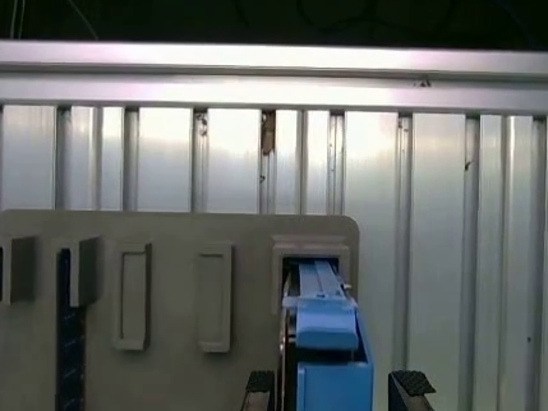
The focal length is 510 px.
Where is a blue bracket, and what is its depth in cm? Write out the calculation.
Location: (334, 387)
Edges: (298, 363), (370, 357)
Size in pixels = sqrt((370 - 298)^2 + (363 - 357)^2) = 72 px
True size: about 2.0 cm
Depth = focal length * true size / size in pixels = 510 * 2.0 / 72 = 14.2 cm
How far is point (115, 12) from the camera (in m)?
1.139
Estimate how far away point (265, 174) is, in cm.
30.0
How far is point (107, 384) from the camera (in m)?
0.287
